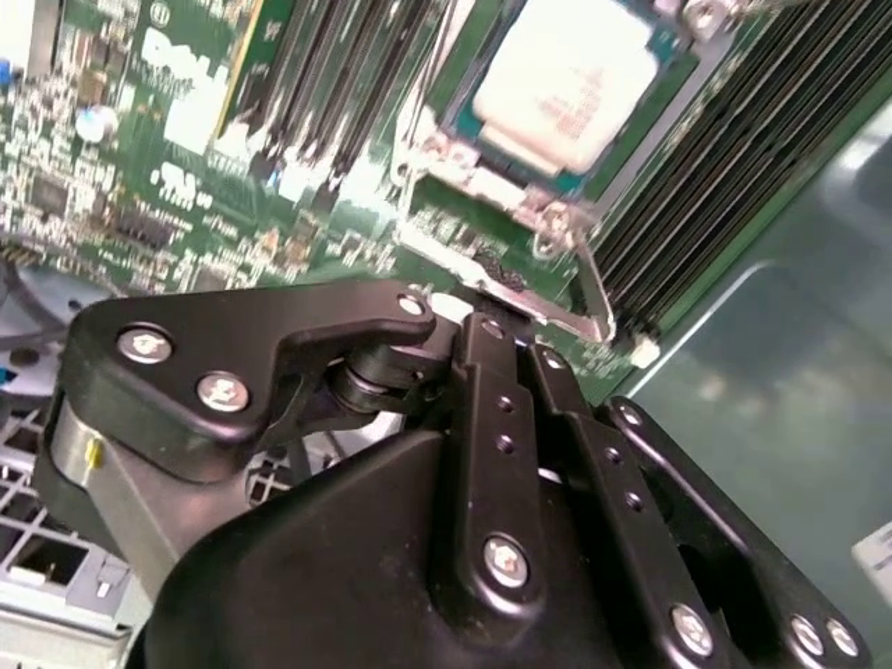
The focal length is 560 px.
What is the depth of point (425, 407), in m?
0.117
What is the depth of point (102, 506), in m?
0.071
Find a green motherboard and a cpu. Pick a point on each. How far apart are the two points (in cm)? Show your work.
Green motherboard: at (169, 155), depth ≈ 17.9 cm
Cpu: at (572, 77), depth ≈ 15.9 cm
Difference across the image ≈ 12.8 cm
Depth difference = 17.9 - 15.9 = 2.0 cm
Straight-line distance = √(difference across the image² + depth difference²) = √(12.8² + 2.0²) = 13.0 cm
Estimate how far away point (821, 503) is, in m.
0.137
